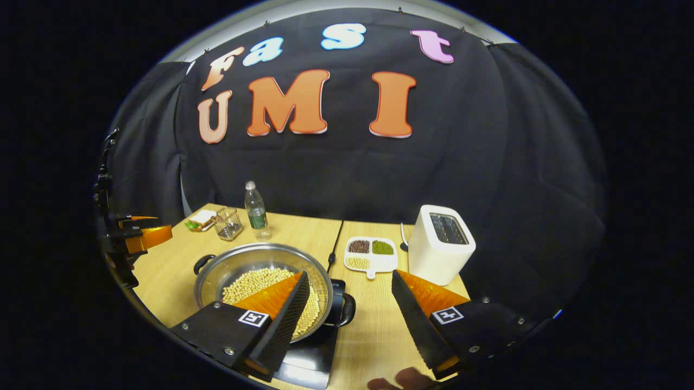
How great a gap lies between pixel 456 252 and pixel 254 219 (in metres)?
0.549

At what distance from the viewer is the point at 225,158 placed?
0.670 metres

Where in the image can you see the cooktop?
(309,363)

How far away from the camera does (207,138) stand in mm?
609

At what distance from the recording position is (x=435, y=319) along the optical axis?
0.209 feet

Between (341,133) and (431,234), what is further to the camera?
(341,133)

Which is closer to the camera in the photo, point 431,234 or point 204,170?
point 431,234

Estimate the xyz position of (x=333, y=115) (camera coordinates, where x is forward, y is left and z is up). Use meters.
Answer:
(0.527, 0.035, 0.374)

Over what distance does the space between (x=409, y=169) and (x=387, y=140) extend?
0.148 m

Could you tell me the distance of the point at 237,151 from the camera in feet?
2.111

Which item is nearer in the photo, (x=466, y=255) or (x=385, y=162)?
(x=466, y=255)

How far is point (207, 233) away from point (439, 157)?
3.147 ft

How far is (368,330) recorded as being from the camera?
0.298 metres

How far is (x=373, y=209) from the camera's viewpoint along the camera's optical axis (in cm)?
72.1

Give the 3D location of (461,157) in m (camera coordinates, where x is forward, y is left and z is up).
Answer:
(0.557, -0.453, 0.240)

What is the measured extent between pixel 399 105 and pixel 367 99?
0.111 metres

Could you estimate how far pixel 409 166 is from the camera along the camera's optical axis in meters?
0.606

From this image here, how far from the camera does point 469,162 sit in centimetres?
55.9
